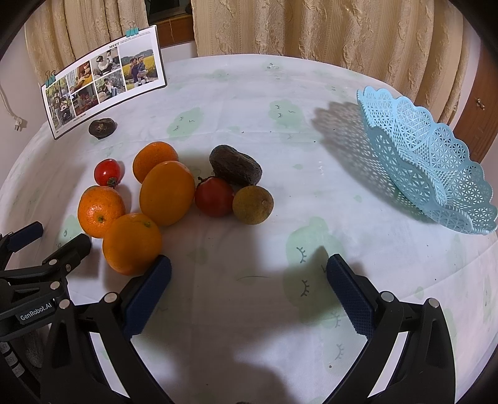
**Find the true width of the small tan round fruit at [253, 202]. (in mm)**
24 millimetres.

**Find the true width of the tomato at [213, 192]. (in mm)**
26 millimetres.

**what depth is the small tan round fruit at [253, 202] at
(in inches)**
5 inches.

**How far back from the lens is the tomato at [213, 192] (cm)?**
12 centimetres.

